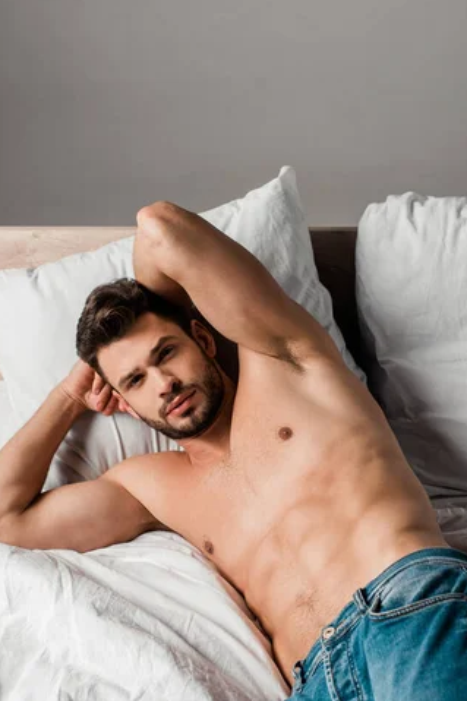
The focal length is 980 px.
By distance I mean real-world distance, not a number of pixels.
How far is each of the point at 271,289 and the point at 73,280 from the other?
419mm

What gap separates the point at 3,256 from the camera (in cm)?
189

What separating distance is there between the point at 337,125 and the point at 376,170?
0.47 ft

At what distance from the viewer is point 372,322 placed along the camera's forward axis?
178 centimetres

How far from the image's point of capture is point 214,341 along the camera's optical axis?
1.66 meters

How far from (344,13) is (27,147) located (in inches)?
30.9

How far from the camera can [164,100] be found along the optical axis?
7.43 ft

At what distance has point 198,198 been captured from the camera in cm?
233

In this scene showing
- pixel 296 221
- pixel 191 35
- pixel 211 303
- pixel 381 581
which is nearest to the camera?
pixel 381 581

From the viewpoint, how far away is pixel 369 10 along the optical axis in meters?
2.21

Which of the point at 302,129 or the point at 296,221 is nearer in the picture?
the point at 296,221

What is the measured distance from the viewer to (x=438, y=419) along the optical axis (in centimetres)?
174

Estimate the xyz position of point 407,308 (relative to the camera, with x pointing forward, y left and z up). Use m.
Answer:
(1.74, -0.31, 0.08)

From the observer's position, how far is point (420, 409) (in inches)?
69.0

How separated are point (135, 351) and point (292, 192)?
0.48 meters

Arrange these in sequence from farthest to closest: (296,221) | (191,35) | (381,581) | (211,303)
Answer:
(191,35) → (296,221) → (211,303) → (381,581)

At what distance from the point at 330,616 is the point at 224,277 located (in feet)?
1.70

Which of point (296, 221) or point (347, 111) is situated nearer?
point (296, 221)

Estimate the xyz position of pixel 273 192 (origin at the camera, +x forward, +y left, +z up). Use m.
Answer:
(1.78, -0.07, 0.29)

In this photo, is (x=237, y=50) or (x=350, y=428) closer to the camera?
(x=350, y=428)

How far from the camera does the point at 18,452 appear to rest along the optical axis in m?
1.65

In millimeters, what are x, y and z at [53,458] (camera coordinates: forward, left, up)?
(1729, 319, -192)

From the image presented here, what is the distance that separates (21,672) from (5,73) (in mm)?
1436
